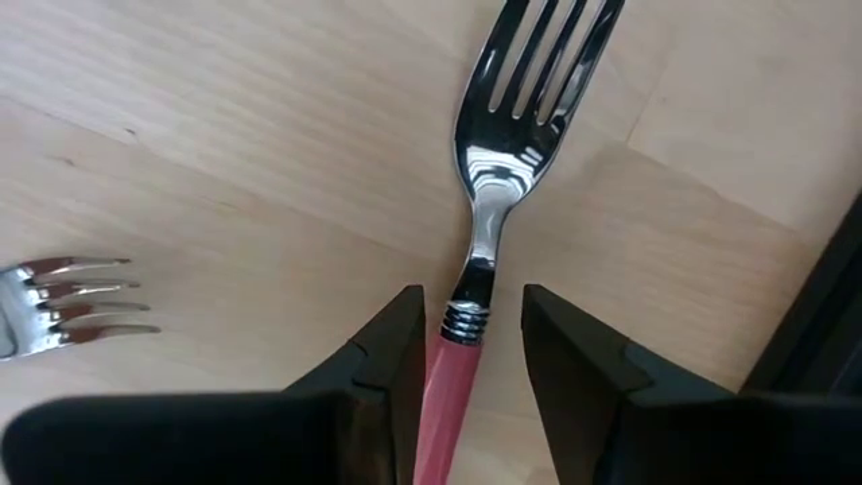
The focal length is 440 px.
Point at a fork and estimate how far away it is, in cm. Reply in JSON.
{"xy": [43, 314], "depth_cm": 10.4}
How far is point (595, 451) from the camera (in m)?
0.069
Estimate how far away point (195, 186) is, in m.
0.102
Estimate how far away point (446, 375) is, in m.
0.114
